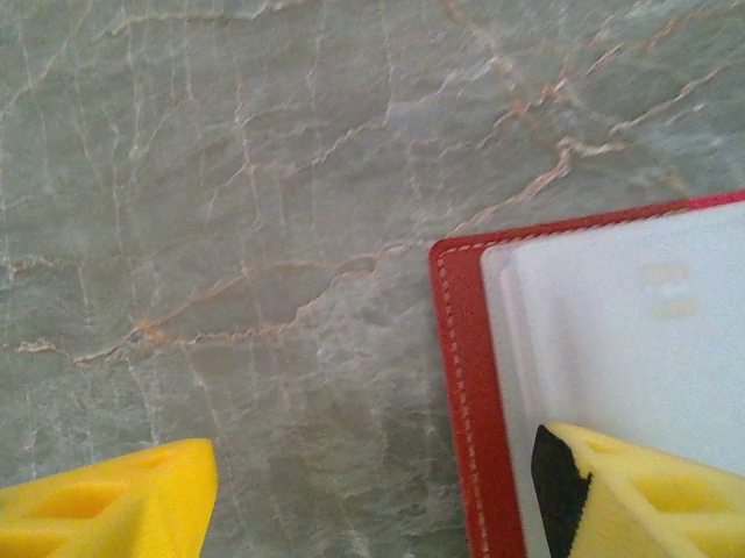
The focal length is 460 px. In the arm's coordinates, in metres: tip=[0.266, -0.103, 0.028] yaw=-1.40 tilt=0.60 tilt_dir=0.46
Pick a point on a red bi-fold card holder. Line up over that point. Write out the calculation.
Red bi-fold card holder: pixel (474, 395)
Spot straight below the gripper: (390, 429)
Offset right in the image ≈ 0.021 m
Offset up in the image ≈ 0.009 m
Image right, in the arm's axes = (cos(yaw), sin(yaw)) = (cos(-1.40), sin(-1.40)) = (0.170, -0.985)
Image up, in the arm's axes = (-sin(yaw), cos(yaw)) = (0.985, 0.170)
Move = offset right × image right + offset up × image up = 0.021 × (0.170, -0.985) + 0.009 × (0.985, 0.170) = (0.012, -0.019) m
New position = tip + move = (0.266, -0.103) + (0.012, -0.019) = (0.278, -0.122) m
Distance to move = √(0.012² + (-0.019)²) = 0.022 m
Lined up before the move (within 0.02 m)? 0.022 ≥ 0.02, so no
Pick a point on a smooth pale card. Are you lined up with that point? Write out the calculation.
Smooth pale card: pixel (617, 320)
Spot straight below the gripper: (390, 429)
Offset right in the image ≈ 0.051 m
Offset up in the image ≈ 0.026 m
Image right, in the arm's axes = (cos(yaw), sin(yaw)) = (cos(-1.40), sin(-1.40)) = (0.170, -0.985)
Image up, in the arm's axes = (-sin(yaw), cos(yaw)) = (0.985, 0.170)
Move = offset right × image right + offset up × image up = 0.051 × (0.170, -0.985) + 0.026 × (0.985, 0.170) = (0.034, -0.046) m
New position = tip + move = (0.266, -0.103) + (0.034, -0.046) = (0.300, -0.149) m
Distance to move = √(0.034² + (-0.046)²) = 0.057 m
Lined up (within 0.02 m)? 0.057 ≥ 0.02, so no
